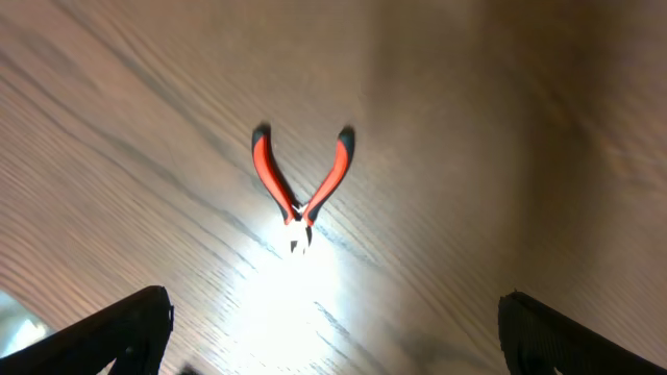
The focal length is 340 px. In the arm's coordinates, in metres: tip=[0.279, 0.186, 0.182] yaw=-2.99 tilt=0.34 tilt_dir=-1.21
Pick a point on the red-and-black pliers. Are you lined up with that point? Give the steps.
Red-and-black pliers: pixel (299, 214)
Where the gripper would land: (351, 200)
Gap right in the image ≈ -0.043 m
Gap up in the image ≈ -0.013 m
Image right, in the arm's axes = (cos(yaw), sin(yaw)) = (cos(-2.99), sin(-2.99)) = (-0.989, -0.151)
Image up, in the arm's axes = (-sin(yaw), cos(yaw)) = (0.151, -0.989)
Move = gap right * image right + gap up * image up = -0.043 * (-0.989, -0.151) + (-0.013) * (0.151, -0.989) = (0.041, 0.019) m
Target = tip + move = (0.279, 0.186) + (0.041, 0.019) = (0.320, 0.205) m
Distance to move = sqrt(0.041^2 + 0.019^2) = 0.045 m
Lined up (within 0.02 m)? 0.045 >= 0.02, so no
